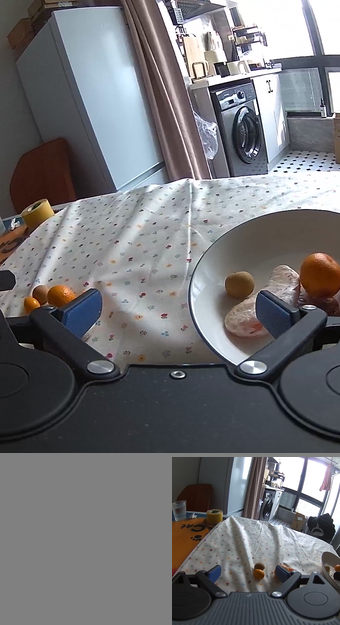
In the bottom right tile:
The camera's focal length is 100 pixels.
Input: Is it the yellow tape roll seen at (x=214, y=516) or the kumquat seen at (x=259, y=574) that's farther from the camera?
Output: the yellow tape roll
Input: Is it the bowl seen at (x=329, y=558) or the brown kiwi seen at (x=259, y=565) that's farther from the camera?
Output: the bowl
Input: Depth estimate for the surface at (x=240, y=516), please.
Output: 116.4 cm
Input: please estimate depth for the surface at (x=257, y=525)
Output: 48.3 cm
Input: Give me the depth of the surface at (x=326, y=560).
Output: 33.2 cm
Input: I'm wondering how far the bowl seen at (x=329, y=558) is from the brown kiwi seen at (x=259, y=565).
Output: 34.2 cm
